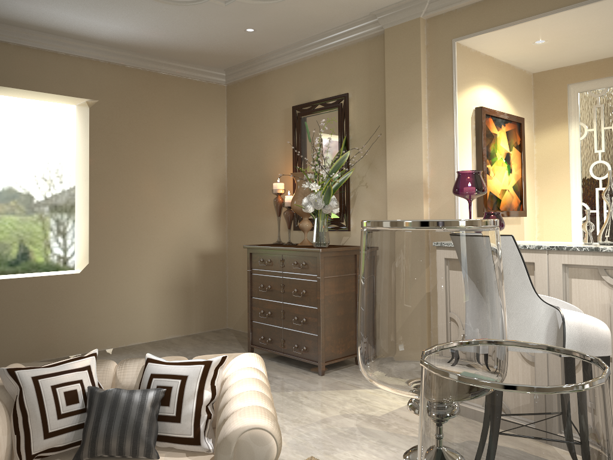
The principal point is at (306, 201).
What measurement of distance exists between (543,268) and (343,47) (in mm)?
2228

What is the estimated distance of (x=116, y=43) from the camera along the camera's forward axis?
411 centimetres

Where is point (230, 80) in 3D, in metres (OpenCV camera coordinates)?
(-0.70, -1.12, 4.89)

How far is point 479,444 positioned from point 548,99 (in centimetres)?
377

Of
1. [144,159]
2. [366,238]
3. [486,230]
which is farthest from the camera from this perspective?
[144,159]

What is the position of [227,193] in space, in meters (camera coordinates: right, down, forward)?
(-0.74, -0.08, 4.94)

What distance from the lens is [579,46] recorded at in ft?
11.0

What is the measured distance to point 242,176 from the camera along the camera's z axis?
478 centimetres

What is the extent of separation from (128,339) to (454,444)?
4061 mm

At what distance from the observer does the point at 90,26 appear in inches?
148

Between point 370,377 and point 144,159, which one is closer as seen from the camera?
point 370,377

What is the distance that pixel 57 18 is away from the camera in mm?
3595

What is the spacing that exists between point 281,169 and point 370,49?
1.24 m

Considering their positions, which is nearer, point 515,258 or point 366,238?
point 366,238

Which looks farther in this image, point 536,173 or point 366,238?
point 536,173

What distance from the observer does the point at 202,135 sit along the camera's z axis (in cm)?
478

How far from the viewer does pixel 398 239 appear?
84 centimetres

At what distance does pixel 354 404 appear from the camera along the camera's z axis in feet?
9.35

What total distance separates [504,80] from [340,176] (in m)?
1.32

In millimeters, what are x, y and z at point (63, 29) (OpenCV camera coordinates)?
(-1736, -1233, 3791)

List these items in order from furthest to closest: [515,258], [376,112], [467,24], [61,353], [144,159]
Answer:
[144,159] > [61,353] > [376,112] > [467,24] > [515,258]

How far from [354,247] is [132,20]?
2170mm

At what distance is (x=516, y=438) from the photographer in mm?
571
